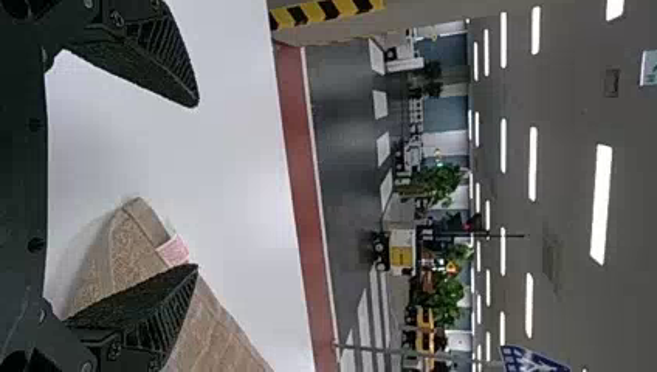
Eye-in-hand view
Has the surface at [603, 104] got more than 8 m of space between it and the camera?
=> No.
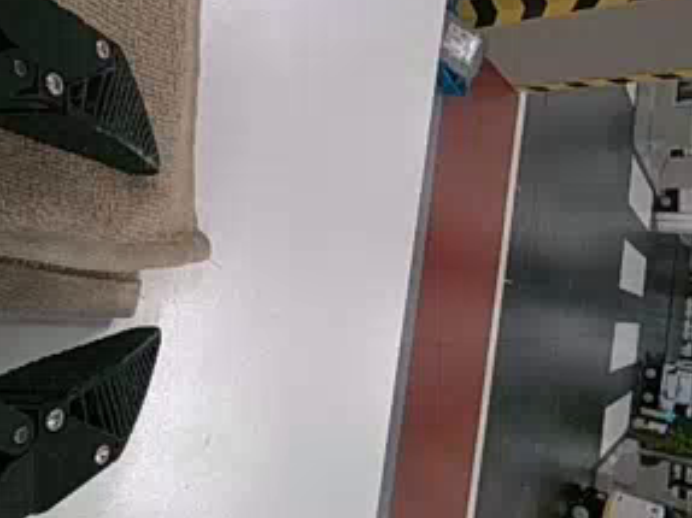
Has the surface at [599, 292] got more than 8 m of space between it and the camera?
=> No.
